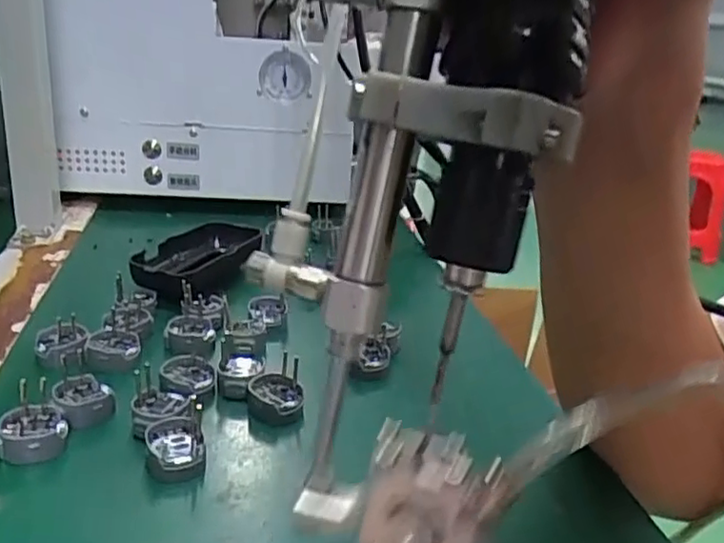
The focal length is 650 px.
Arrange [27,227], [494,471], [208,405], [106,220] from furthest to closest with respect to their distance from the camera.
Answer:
[106,220], [27,227], [208,405], [494,471]

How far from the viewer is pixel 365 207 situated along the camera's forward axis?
15.9 cm

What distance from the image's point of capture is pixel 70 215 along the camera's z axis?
0.58 metres

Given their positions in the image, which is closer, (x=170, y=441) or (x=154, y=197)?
(x=170, y=441)

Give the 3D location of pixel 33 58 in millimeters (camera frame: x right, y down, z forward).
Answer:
(-254, -164, 489)

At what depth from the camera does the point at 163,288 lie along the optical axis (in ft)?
1.39

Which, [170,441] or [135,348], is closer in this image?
[170,441]

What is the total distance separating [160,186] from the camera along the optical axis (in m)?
0.61

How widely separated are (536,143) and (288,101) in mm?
488

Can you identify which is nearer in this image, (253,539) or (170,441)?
(253,539)

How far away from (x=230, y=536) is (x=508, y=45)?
0.652 ft

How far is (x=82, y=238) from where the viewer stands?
547mm

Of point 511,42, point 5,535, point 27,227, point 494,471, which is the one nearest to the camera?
point 511,42

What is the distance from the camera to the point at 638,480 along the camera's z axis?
303mm

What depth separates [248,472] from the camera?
11.01 inches

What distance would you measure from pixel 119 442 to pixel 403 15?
234 millimetres

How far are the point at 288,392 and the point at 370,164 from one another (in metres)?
0.19

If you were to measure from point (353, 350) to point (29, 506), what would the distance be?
0.17m

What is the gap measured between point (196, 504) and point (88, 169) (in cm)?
43.3

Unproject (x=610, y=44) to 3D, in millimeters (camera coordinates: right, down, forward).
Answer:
(61, -56, 162)

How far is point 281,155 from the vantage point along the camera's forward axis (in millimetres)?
649

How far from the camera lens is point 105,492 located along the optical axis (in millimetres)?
261

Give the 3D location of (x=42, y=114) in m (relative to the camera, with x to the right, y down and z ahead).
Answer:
(-0.263, -0.129, 0.522)
